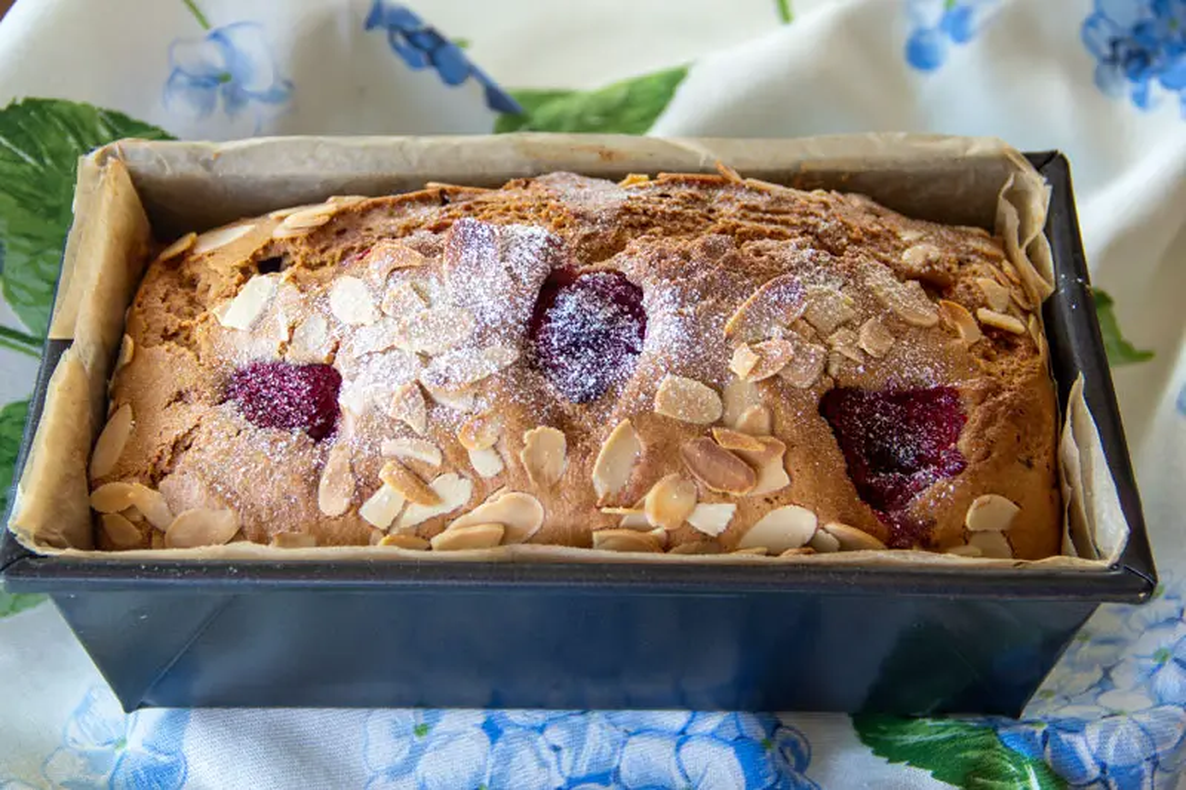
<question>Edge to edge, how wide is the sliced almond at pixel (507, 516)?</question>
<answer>The width of the sliced almond at pixel (507, 516) is 10 millimeters.</answer>
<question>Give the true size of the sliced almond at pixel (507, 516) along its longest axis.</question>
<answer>In real life, the sliced almond at pixel (507, 516) is about 19 millimeters long.</answer>
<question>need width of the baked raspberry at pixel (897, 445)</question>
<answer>From the image, the width of the baked raspberry at pixel (897, 445) is estimated at 26 millimeters.</answer>
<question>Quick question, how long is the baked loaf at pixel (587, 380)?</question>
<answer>Lengthwise, the baked loaf at pixel (587, 380) comes in at around 194 millimeters.</answer>
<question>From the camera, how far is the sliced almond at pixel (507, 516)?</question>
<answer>The sliced almond at pixel (507, 516) is at a depth of 383 millimeters.</answer>
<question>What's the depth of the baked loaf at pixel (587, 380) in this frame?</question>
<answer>From the look of it, the baked loaf at pixel (587, 380) is 393 millimeters from the camera.</answer>
